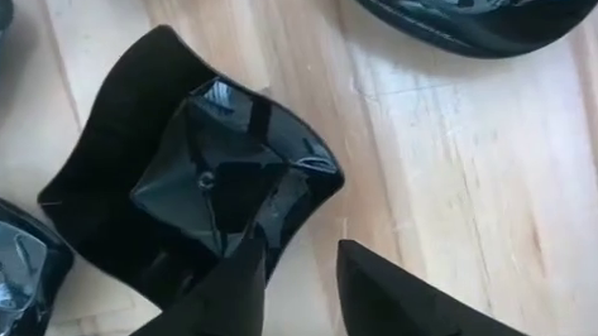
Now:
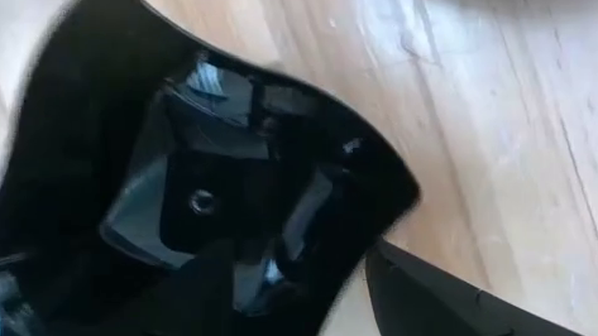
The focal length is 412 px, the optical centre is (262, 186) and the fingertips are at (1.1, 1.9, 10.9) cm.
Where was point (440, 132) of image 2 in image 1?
[375, 148]
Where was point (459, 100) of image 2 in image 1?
[389, 127]
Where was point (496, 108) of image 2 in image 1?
[413, 135]
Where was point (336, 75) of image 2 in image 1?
[308, 102]
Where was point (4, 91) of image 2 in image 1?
[73, 87]
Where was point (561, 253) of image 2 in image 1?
[452, 239]
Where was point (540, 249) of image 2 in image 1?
[438, 235]
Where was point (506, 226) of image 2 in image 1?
[415, 217]
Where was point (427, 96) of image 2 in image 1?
[369, 123]
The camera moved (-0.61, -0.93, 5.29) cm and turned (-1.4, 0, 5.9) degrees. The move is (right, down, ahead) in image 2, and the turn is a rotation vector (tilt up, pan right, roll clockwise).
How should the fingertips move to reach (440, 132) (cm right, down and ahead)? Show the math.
Match in image 1: (375, 148)
Lens distortion: small
With the camera's turn undone = (375, 148) rotated by (1.4, 0, -5.9) degrees = (370, 126)
Disparity in x = 370 - 440 = -70 px
Pixels from centre = 370 - 262 = 108 px
Depth = (focal length * move right - pixels from centre * move ahead) / disparity = (412 * (-0.61) - 108 * 5.29) / (-70) = (-251.32 - 571.32) / (-70) = -822.64 / (-70) = 11.8 cm
Right of the camera = (x - centre x) * depth / focal length = (440 - 262) * 11.8 / 412 = 5.1 cm
Down from the camera = (y - centre y) * depth / focal length = (132 - 186) * 11.8 / 412 = -1.5 cm
Offset = (right, down, depth) - fingertips = (5.1, -1.5, 11.8) - (1.1, 1.9, 10.9) = (4.0, -3.4, 0.9) cm
Between the fingers? no
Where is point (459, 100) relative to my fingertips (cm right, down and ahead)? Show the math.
Match in image 1: (389, 127)
Lens distortion: small
With the camera's turn undone = (389, 127) rotated by (1.4, 0, -5.9) degrees = (382, 104)
Disparity in x = 382 - 459 = -77 px
Pixels from centre = 382 - 262 = 120 px
Depth = (focal length * move right - pixels from centre * move ahead) / disparity = (412 * (-0.61) - 120 * 5.29) / (-77) = (-251.32 - 634.8) / (-77) = -886.12 / (-77) = 11.5 cm
Right of the camera = (x - centre x) * depth / focal length = (459 - 262) * 11.5 / 412 = 5.5 cm
Down from the camera = (y - centre y) * depth / focal length = (100 - 186) * 11.5 / 412 = -2.4 cm
Offset = (right, down, depth) - fingertips = (5.5, -2.4, 11.5) - (1.1, 1.9, 10.9) = (4.4, -4.3, 0.6) cm
Between the fingers? no
